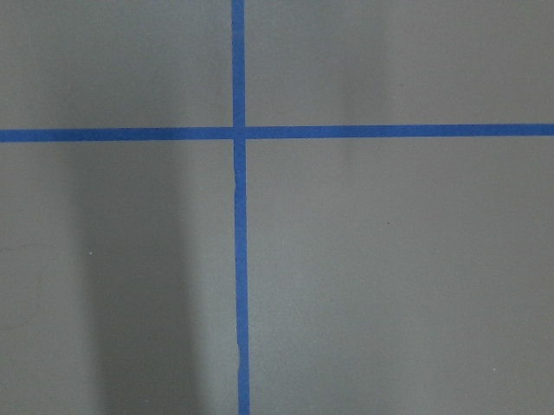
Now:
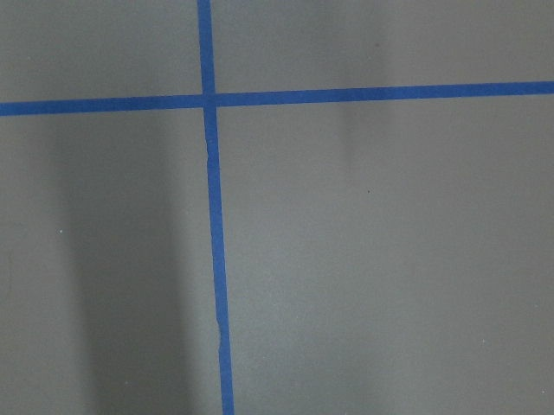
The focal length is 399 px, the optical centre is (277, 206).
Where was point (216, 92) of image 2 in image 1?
[246, 125]
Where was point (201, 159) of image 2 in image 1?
[228, 188]
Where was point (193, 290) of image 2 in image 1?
[215, 313]
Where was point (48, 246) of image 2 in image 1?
[78, 267]
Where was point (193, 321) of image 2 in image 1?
[214, 343]
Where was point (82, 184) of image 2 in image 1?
[114, 208]
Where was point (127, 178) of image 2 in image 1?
[157, 204]
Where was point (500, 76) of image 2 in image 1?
[515, 118]
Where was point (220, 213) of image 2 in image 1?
[244, 240]
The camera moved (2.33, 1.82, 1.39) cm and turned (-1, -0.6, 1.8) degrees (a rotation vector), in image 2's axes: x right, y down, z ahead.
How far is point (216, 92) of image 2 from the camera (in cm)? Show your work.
Same point in image 1: (246, 125)
Lens distortion: small
Corrected for the turn = (246, 125) rotated by (1, 0.6, -1.8) degrees = (247, 119)
Shift in x = 247 - 216 = 31 px
Pixels from centre = 247 - 277 = -30 px
Depth = (focal length · move right - pixels from centre · move ahead) / shift = (399 · 2.33 - (-30) · 1.39) / 31 = (929.67 - (-41.7)) / 31 = 971.37 / 31 = 31.3 cm
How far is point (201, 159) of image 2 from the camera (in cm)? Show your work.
Same point in image 1: (228, 188)
Lens distortion: small
Corrected for the turn = (228, 188) rotated by (1, 0.6, -1.8) degrees = (232, 183)
Shift in x = 232 - 201 = 31 px
Pixels from centre = 232 - 277 = -45 px
Depth = (focal length · move right - pixels from centre · move ahead) / shift = (399 · 2.33 - (-45) · 1.39) / 31 = (929.67 - (-62.55)) / 31 = 992.22 / 31 = 32.0 cm
